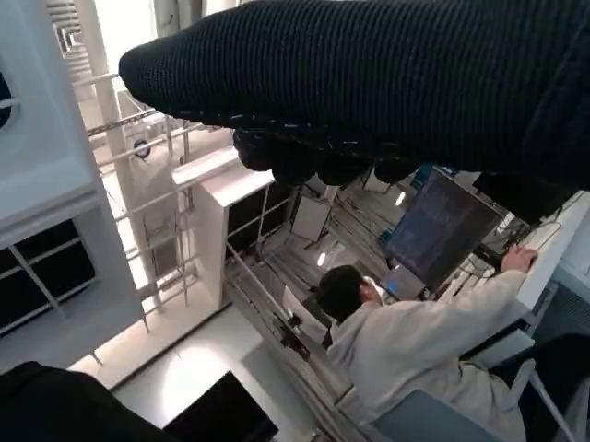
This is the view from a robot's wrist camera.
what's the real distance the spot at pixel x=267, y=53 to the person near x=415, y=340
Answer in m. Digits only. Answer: 0.981
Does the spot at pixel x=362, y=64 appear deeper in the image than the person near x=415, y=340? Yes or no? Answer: No
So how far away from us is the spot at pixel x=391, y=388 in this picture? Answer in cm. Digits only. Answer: 99.1
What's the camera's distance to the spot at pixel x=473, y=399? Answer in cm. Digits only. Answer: 97.7
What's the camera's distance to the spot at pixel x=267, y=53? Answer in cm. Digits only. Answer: 6.8
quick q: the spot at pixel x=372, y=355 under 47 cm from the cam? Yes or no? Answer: No
